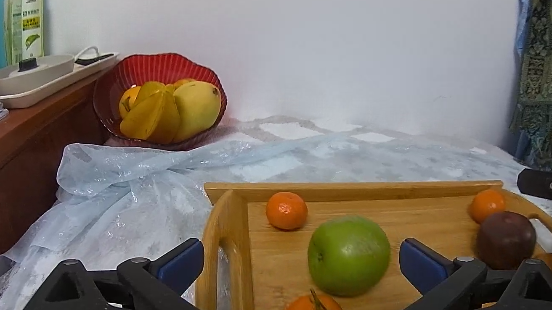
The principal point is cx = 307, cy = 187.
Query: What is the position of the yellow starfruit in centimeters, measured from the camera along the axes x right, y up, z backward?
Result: (-19.9, 6.5, -37.5)
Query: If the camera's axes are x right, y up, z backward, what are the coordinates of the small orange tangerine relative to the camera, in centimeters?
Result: (-1.5, -4.0, -27.2)
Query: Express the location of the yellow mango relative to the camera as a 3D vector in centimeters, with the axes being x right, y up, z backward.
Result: (-15.3, 7.9, -42.3)
